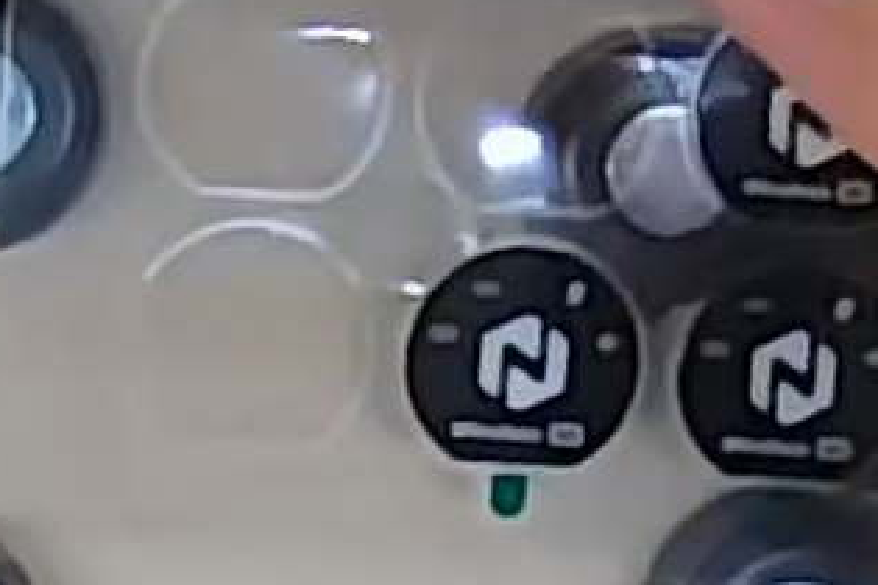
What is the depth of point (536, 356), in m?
0.22
